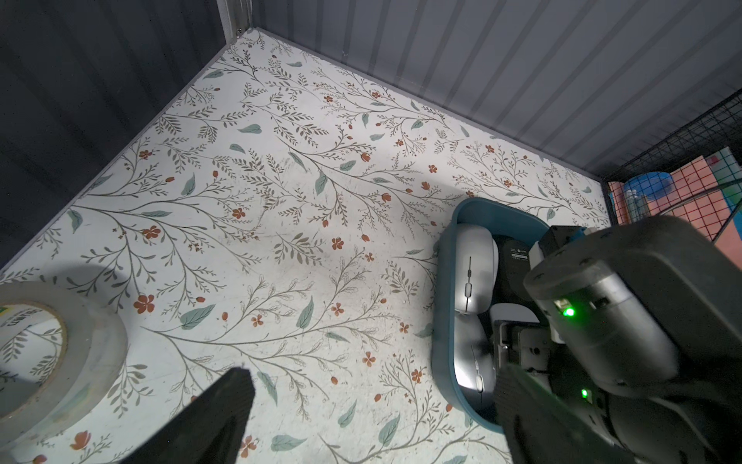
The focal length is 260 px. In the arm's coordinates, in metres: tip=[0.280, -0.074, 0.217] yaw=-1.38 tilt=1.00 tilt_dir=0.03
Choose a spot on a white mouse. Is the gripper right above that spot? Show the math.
White mouse: pixel (475, 244)
Where the gripper would land: (322, 384)
Offset right in the image ≈ 0.171 m
Offset up in the image ≈ 0.143 m
Image right, in the arm's axes = (cos(yaw), sin(yaw)) = (cos(-1.38), sin(-1.38)) = (0.190, -0.982)
Image up, in the arm's axes = (-sin(yaw), cos(yaw)) = (0.982, 0.190)
Move = offset right * image right + offset up * image up = 0.171 * (0.190, -0.982) + 0.143 * (0.982, 0.190) = (0.173, -0.141) m
Goal = tip + move = (0.280, -0.074) + (0.173, -0.141) = (0.453, -0.215) m
Distance to move = sqrt(0.173^2 + (-0.141)^2) = 0.223 m
Lined up (within 0.02 m)? 0.223 >= 0.02, so no
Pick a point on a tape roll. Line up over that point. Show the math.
Tape roll: pixel (99, 353)
Where the gripper would land: (322, 384)
Offset right in the image ≈ -0.185 m
Offset up in the image ≈ 0.021 m
Image right, in the arm's axes = (cos(yaw), sin(yaw)) = (cos(-1.38), sin(-1.38)) = (0.190, -0.982)
Image up, in the arm's axes = (-sin(yaw), cos(yaw)) = (0.982, 0.190)
Move = offset right * image right + offset up * image up = -0.185 * (0.190, -0.982) + 0.021 * (0.982, 0.190) = (-0.015, 0.186) m
Goal = tip + move = (0.280, -0.074) + (-0.015, 0.186) = (0.265, 0.112) m
Distance to move = sqrt((-0.015)^2 + 0.186^2) = 0.187 m
Already lined up (within 0.02 m)? 0.187 >= 0.02, so no
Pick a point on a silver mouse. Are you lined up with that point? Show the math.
Silver mouse: pixel (472, 353)
Where the gripper would land: (322, 384)
Offset right in the image ≈ 0.162 m
Offset up in the image ≈ 0.029 m
Image right, in the arm's axes = (cos(yaw), sin(yaw)) = (cos(-1.38), sin(-1.38)) = (0.190, -0.982)
Image up, in the arm's axes = (-sin(yaw), cos(yaw)) = (0.982, 0.190)
Move = offset right * image right + offset up * image up = 0.162 * (0.190, -0.982) + 0.029 * (0.982, 0.190) = (0.059, -0.154) m
Goal = tip + move = (0.280, -0.074) + (0.059, -0.154) = (0.339, -0.228) m
Distance to move = sqrt(0.059^2 + (-0.154)^2) = 0.165 m
Lined up (within 0.02 m)? 0.165 >= 0.02, so no
